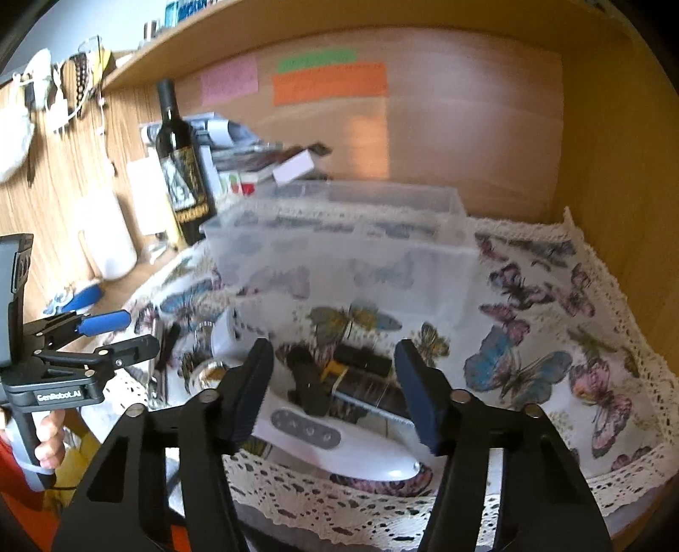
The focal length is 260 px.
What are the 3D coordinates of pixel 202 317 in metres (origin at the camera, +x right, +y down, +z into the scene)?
(-0.132, 0.036, 0.240)

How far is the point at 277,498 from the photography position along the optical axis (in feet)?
0.35

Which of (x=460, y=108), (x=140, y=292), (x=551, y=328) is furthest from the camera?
(x=460, y=108)

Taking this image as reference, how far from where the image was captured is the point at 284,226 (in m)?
0.39

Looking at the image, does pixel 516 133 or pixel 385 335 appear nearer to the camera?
pixel 385 335

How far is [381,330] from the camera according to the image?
209 mm

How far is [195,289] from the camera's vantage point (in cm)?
27.7

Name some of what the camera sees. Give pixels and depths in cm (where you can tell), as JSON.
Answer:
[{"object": "dark wine bottle", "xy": [180, 166], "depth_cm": 31.4}, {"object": "clear plastic bin", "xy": [348, 238]}, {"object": "butterfly-print cloth", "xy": [552, 323], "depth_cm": 18.5}, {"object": "white jug", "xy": [108, 238]}]

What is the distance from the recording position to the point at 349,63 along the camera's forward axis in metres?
0.32

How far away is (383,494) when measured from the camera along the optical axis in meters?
0.11

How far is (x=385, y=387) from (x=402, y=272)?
8.7 cm

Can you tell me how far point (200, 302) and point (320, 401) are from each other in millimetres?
183

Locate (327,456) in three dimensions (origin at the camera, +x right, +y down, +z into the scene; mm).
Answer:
(-3, 93, 118)

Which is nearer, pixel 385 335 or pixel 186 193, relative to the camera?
pixel 385 335

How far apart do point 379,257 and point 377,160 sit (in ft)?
0.95

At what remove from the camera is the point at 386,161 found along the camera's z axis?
408 millimetres

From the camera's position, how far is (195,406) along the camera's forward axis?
67mm

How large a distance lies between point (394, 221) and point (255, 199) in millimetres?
201
